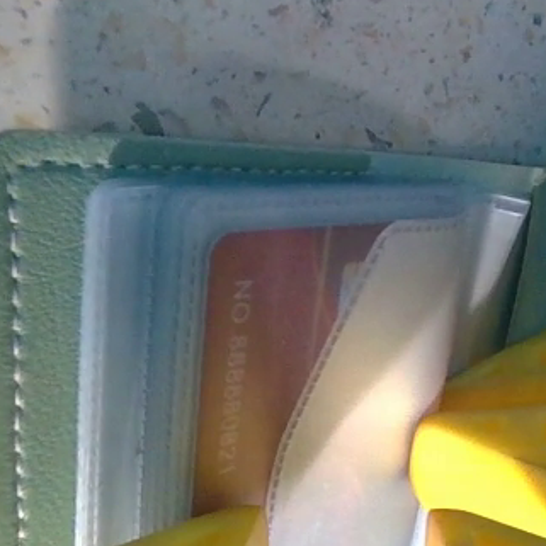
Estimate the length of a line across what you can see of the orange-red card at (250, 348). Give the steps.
Physical span: about 3.6 cm
Edge pixels: (195, 476), (302, 229)
Apparent span = sqrt((302 - 195)^2 + (476 - 229)^2) = 269 px
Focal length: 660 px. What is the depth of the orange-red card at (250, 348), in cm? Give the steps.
Distance from the camera = focal length * physical span / apparent span = 660 * 3.6 / 269 = 8.8 cm
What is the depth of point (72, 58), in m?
0.075
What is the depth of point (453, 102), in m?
0.118
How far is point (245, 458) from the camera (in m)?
0.094
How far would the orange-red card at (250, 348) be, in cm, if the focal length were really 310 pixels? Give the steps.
Distance from the camera = focal length * physical span / apparent span = 310 * 3.6 / 269 = 4.1 cm
